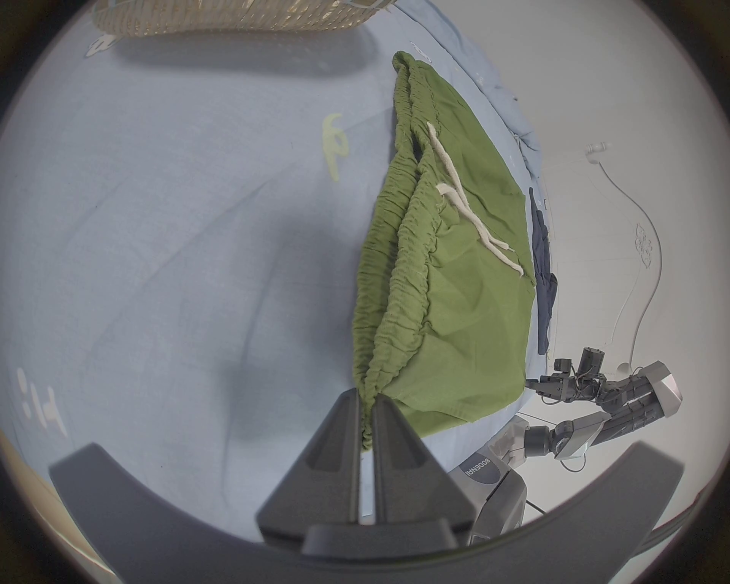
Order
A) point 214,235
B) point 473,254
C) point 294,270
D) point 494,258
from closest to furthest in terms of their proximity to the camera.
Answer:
point 214,235 < point 294,270 < point 473,254 < point 494,258

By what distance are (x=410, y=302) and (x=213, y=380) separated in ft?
0.33

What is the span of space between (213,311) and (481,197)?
248mm

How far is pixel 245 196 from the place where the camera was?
0.260ft

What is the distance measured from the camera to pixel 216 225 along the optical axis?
72 millimetres

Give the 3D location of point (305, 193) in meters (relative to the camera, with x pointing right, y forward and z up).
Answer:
(-0.032, 0.098, 0.053)

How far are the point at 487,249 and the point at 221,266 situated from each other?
240mm

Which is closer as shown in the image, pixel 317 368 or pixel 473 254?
pixel 317 368

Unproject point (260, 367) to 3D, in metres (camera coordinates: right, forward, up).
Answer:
(-0.050, 0.083, -0.036)

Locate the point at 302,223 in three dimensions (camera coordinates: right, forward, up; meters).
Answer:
(-0.033, 0.097, 0.036)

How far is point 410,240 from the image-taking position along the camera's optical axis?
0.11m

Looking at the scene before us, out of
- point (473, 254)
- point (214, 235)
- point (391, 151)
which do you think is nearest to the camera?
point (214, 235)

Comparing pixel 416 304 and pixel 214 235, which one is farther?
pixel 416 304

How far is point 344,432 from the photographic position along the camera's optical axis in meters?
0.06

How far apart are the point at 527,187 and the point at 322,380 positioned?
86.2cm

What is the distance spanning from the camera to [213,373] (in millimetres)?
70

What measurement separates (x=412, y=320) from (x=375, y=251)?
0.146ft

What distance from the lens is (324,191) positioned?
10.4 centimetres

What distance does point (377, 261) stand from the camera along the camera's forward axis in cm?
11.2

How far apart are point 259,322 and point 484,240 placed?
21.3 cm

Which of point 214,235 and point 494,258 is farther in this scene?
point 494,258

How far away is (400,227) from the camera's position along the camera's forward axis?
0.366 feet

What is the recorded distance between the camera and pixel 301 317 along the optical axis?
9.6 centimetres
